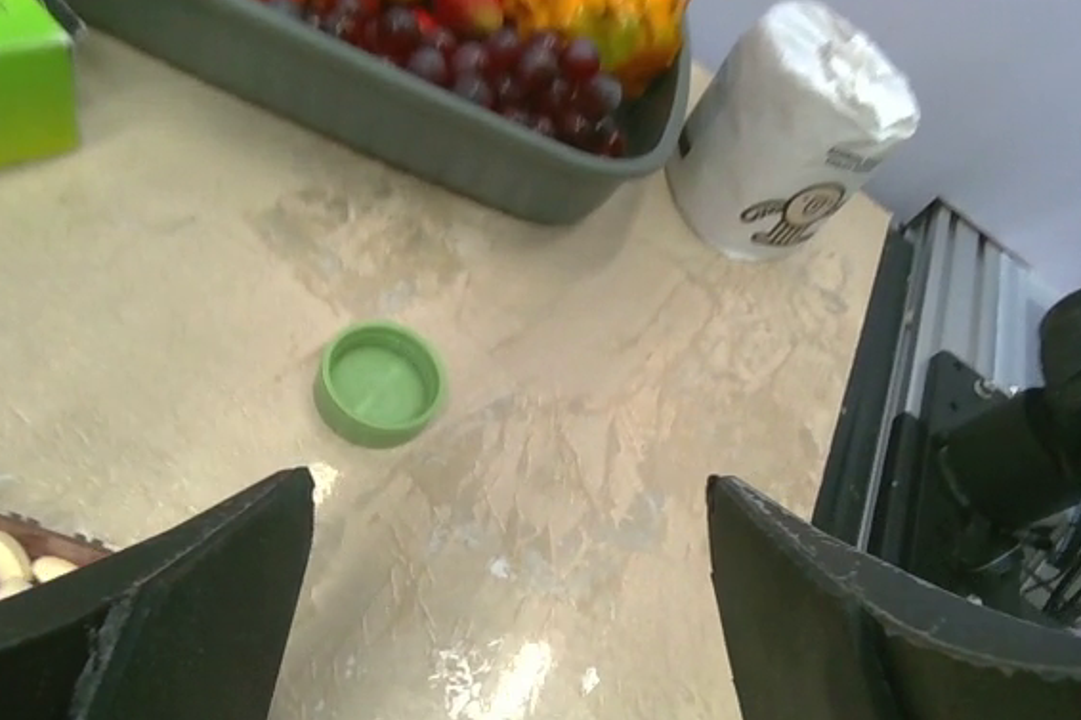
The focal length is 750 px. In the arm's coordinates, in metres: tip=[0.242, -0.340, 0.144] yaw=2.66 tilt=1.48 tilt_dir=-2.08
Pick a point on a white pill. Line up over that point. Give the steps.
White pill: at (4, 560)
Spot straight below the gripper: (370, 668)
Offset right in the image ≈ -0.109 m
Offset up in the image ≈ 0.012 m
Image right, in the arm's axes = (cos(yaw), sin(yaw)) = (cos(2.66), sin(2.66)) = (-0.886, 0.463)
Image up, in the arm's axes = (-sin(yaw), cos(yaw)) = (-0.463, -0.886)
Move = offset right × image right + offset up × image up = -0.109 × (-0.886, 0.463) + 0.012 × (-0.463, -0.886) = (0.091, -0.061) m
New position = tip + move = (0.242, -0.340) + (0.091, -0.061) = (0.333, -0.401) m
Length of the move = √(0.091² + (-0.061)²) = 0.110 m
Already lined up (within 0.02 m)? 0.110 ≥ 0.02, so no
